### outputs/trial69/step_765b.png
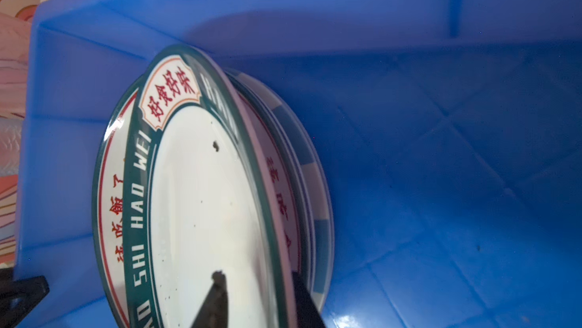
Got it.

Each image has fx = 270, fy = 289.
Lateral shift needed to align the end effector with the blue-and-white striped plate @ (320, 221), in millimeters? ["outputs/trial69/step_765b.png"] Roughly 32 mm right for the blue-and-white striped plate @ (320, 221).
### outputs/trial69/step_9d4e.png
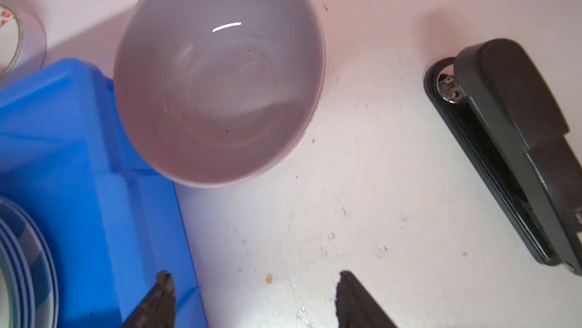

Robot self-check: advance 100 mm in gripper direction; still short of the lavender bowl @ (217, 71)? yes
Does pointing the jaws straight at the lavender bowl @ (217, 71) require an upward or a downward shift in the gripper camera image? Needs to go up.
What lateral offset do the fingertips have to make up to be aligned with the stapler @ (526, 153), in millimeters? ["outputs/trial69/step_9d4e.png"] 160 mm right to line up with the stapler @ (526, 153).
